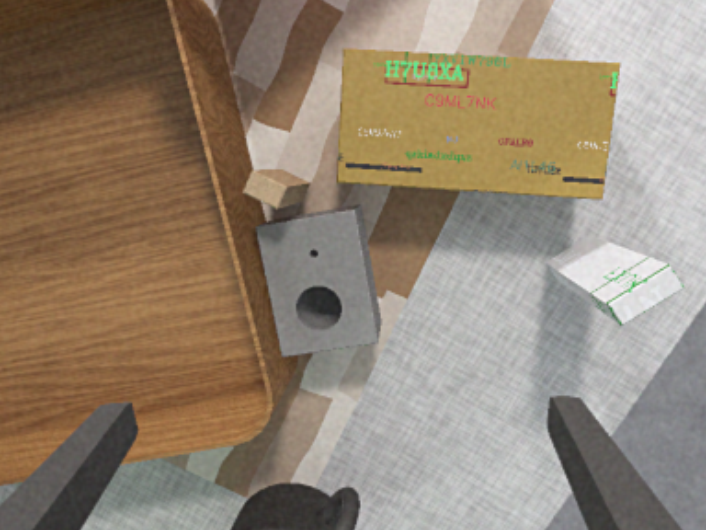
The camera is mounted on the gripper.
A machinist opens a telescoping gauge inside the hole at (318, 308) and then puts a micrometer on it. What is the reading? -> 2.5cm
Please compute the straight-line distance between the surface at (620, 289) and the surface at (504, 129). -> 9.4cm
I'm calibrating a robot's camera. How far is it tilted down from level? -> 78°
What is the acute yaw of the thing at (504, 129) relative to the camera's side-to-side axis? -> 3°
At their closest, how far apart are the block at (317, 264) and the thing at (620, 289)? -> 10.2cm
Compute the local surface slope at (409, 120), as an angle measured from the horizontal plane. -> 0°
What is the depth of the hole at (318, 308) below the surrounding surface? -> 3.1cm
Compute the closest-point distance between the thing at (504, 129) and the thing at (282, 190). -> 2.1cm
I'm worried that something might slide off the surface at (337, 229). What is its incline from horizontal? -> 0°
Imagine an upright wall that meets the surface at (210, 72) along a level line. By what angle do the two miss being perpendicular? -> 90°
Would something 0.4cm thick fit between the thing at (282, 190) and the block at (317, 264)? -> yes
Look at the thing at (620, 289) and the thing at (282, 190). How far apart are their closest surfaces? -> 14.7cm
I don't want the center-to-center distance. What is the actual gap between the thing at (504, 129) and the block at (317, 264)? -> 1.3cm
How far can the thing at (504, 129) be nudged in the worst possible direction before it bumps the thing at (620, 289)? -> 2.4cm
